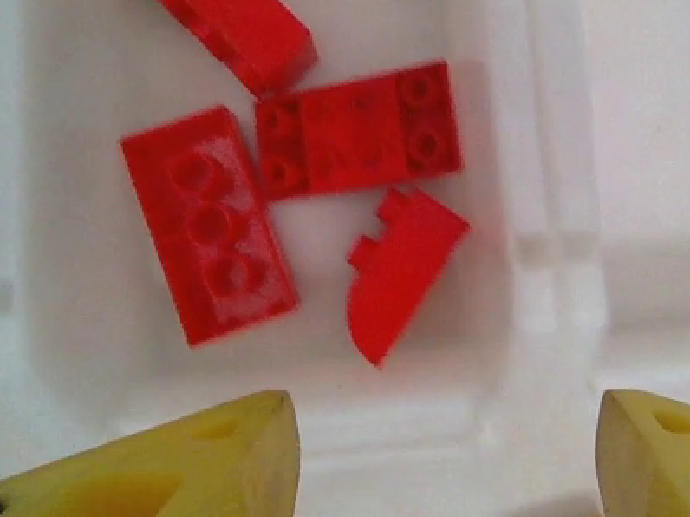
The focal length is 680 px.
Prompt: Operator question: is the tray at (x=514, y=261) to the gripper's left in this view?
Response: Nope.

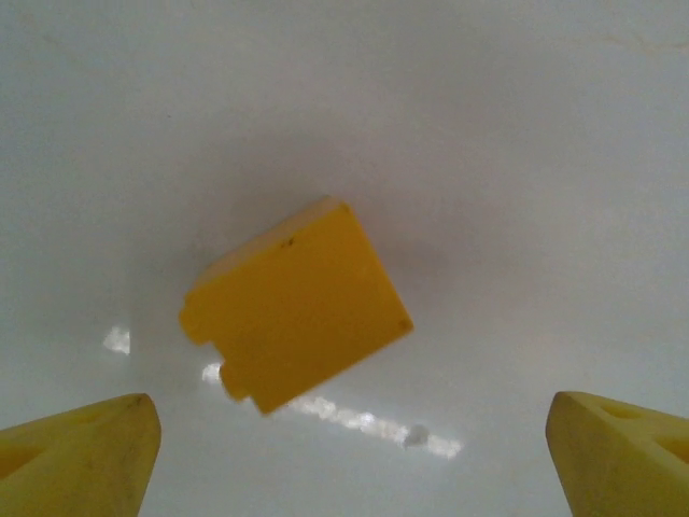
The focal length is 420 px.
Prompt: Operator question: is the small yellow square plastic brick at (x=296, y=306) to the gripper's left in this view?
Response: Yep.

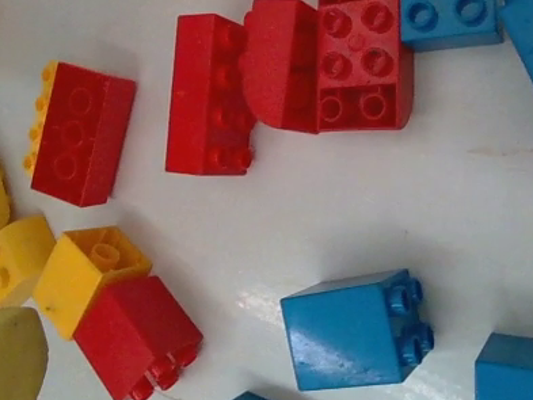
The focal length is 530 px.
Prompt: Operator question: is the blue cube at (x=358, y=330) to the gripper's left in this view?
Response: Nope.

